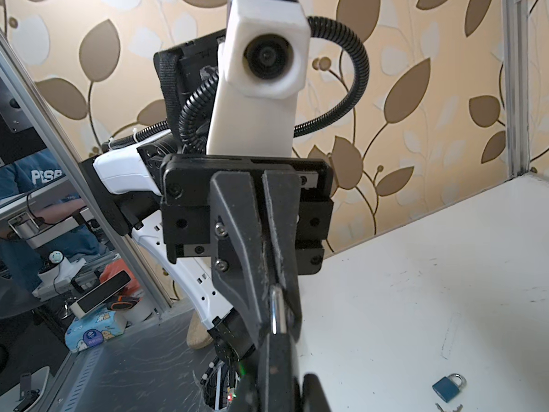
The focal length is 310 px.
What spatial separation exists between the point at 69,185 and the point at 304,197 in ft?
2.607

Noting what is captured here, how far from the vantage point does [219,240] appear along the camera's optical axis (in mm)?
166

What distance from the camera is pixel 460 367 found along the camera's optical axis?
1.457 feet

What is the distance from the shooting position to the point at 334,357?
54.0 cm

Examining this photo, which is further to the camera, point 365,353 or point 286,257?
point 365,353

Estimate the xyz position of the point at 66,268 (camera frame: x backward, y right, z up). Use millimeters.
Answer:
(-1258, -837, -238)

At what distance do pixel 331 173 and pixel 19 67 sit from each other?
0.737 meters

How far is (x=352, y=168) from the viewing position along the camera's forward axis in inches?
31.07

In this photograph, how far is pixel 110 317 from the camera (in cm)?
81.8

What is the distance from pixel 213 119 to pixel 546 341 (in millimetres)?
546

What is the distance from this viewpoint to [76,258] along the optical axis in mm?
1312

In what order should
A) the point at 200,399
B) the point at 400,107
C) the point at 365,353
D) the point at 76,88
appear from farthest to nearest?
the point at 400,107, the point at 76,88, the point at 200,399, the point at 365,353

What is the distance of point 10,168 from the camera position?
779 mm

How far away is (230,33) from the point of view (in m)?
0.133

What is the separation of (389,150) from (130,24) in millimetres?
633

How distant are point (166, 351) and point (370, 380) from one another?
0.469 meters

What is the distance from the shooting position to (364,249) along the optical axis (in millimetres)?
764

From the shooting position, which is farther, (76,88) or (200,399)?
(76,88)

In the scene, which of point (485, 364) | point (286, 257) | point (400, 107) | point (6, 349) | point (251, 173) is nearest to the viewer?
point (286, 257)

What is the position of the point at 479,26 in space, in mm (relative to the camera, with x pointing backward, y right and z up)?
(-704, 468, 382)

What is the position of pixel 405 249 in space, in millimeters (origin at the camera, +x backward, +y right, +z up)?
(-707, 305, -95)

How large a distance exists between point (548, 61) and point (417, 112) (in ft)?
0.887

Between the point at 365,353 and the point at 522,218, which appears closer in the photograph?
the point at 365,353
